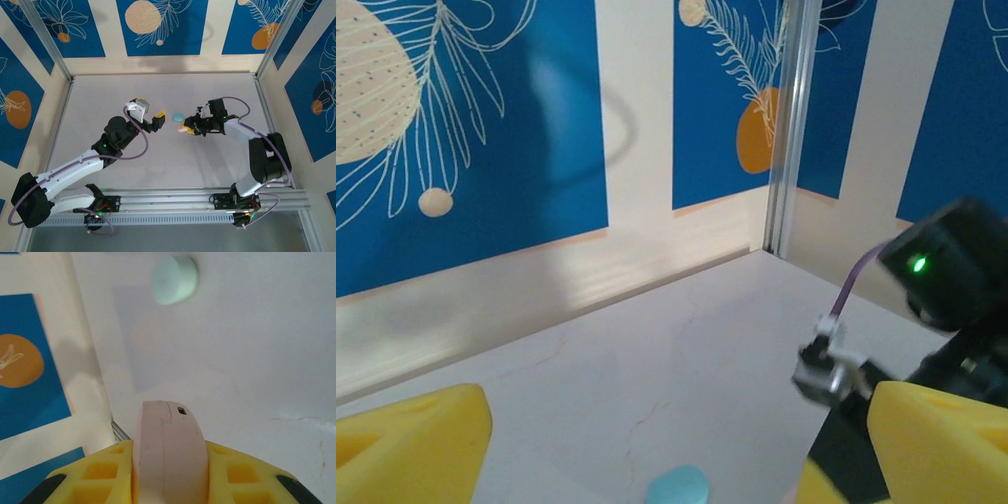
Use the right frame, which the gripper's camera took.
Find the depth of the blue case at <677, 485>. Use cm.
Around 37.8cm.
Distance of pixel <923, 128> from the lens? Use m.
Its depth is about 0.631m.
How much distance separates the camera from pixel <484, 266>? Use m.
Its depth is about 0.552m.
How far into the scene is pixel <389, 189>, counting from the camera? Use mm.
Somewhere near 456mm.
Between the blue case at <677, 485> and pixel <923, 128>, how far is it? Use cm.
Roughly 61.3cm in a straight line.
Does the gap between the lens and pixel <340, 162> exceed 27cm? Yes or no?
yes
